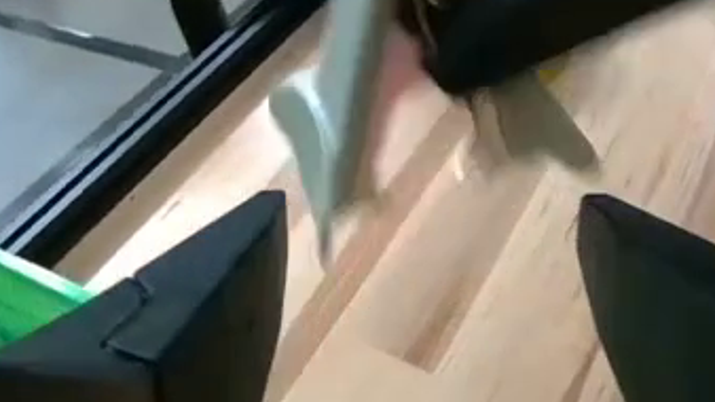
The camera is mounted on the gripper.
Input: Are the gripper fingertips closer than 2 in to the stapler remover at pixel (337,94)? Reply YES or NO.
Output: YES.
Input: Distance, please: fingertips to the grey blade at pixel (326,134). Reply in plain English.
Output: The grey blade at pixel (326,134) sits 25 mm from the gripper's fingertips.
